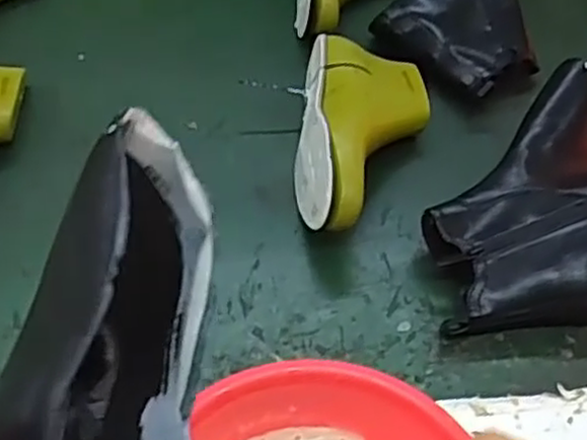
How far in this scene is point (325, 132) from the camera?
1.938 feet

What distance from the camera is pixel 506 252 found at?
0.554m

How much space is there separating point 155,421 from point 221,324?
26.2cm

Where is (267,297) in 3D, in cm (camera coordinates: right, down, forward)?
(-2.0, 5.9, 57.6)

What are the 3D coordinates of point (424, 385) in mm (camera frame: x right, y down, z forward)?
(93, 117, 529)

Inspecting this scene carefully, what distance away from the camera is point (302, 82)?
738 millimetres

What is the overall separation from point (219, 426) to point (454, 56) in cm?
46.9

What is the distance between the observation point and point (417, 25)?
29.79 inches

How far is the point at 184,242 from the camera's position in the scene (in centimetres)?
30.0

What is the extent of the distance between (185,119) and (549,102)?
13.11 inches

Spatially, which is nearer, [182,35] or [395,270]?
[395,270]

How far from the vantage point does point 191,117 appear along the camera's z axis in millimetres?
714

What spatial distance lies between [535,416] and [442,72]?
377mm

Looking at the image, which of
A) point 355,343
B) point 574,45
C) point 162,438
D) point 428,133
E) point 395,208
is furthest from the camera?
point 574,45

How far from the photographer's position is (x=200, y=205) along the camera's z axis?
0.301m

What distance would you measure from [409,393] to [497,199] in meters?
0.238

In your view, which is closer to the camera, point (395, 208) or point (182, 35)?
point (395, 208)

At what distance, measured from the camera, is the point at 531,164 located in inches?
24.44

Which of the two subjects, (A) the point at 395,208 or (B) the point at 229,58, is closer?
(A) the point at 395,208

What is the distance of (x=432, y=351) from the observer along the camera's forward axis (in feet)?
1.788

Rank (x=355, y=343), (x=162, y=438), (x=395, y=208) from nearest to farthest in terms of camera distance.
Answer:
(x=162, y=438) < (x=355, y=343) < (x=395, y=208)

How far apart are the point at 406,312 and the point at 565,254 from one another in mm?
125

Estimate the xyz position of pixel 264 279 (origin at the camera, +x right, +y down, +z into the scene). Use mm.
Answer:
(-23, 46, 589)
